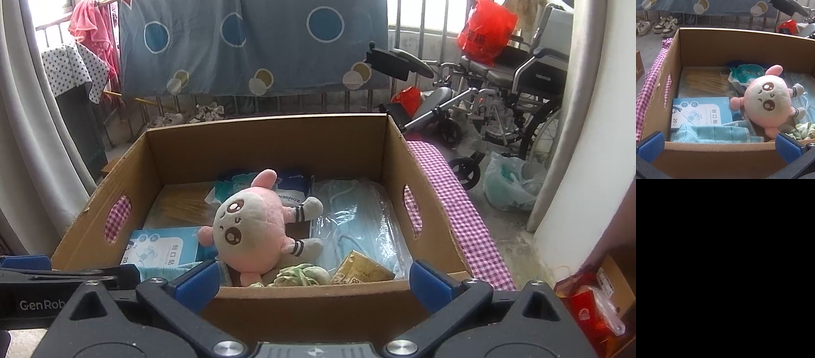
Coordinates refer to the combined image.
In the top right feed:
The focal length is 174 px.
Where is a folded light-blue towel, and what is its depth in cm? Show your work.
Position in the image: (712, 134)
Opposite edges: (670, 135), (749, 131)
Size in pixels = √((749 − 670)² + (135 − 131)²) = 79 px
Real size ≈ 12.8 cm
Depth = focal length × real size ÷ size in pixels = 174 × 12.8 ÷ 79 = 28.2 cm
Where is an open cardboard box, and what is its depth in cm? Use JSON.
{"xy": [742, 42], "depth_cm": 37.5}
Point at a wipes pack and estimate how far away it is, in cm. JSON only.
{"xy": [746, 75], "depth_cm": 35.7}
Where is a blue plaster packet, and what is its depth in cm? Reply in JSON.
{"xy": [701, 112], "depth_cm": 30.3}
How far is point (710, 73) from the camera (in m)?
0.394
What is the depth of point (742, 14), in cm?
159.0
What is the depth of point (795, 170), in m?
0.068
